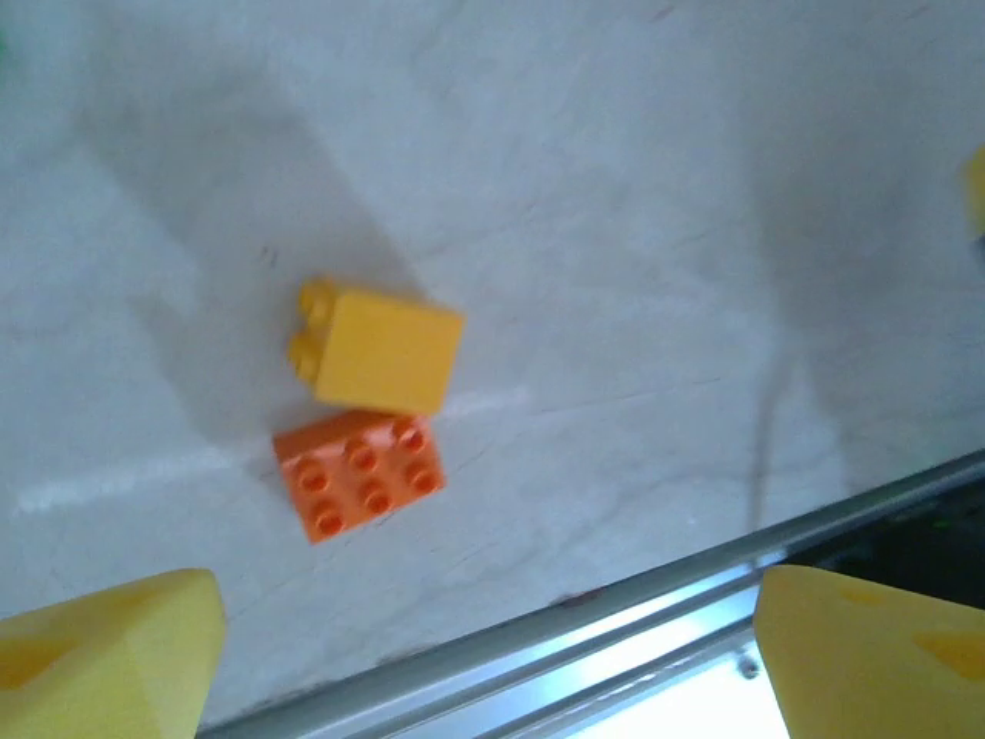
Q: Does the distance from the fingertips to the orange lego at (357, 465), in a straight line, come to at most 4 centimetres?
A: No.
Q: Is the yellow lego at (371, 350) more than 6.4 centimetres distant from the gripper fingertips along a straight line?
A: Yes.
